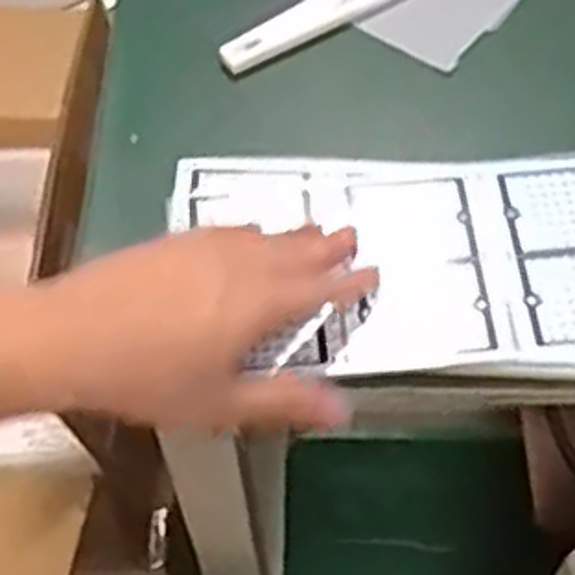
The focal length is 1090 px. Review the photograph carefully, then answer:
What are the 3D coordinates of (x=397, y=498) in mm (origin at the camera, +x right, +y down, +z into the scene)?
(127, 244, 1272)

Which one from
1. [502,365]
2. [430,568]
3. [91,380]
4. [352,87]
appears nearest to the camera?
[91,380]

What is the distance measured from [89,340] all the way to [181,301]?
42mm

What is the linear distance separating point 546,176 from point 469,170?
0.134ft

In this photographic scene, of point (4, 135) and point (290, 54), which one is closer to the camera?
point (290, 54)

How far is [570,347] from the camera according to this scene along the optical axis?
20.64 inches

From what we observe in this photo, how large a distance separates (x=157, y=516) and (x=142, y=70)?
426mm

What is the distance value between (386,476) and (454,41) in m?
0.729

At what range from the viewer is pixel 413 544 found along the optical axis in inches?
49.58

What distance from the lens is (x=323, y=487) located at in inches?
50.55

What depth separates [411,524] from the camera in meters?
1.262

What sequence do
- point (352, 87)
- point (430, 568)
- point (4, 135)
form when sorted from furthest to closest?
1. point (430, 568)
2. point (4, 135)
3. point (352, 87)

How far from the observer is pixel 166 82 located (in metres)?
0.638

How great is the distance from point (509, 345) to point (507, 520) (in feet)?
2.547

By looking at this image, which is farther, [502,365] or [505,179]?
[505,179]

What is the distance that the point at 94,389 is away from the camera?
1.437ft

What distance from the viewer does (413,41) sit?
649 mm

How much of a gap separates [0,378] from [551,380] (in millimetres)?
261

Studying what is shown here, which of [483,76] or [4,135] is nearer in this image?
[483,76]

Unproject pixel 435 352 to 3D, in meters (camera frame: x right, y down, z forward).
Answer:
(0.071, 0.031, 0.522)

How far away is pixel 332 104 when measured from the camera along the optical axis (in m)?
0.637

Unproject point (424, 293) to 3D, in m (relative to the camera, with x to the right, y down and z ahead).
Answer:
(0.068, 0.003, 0.540)

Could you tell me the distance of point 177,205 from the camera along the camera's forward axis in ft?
1.889
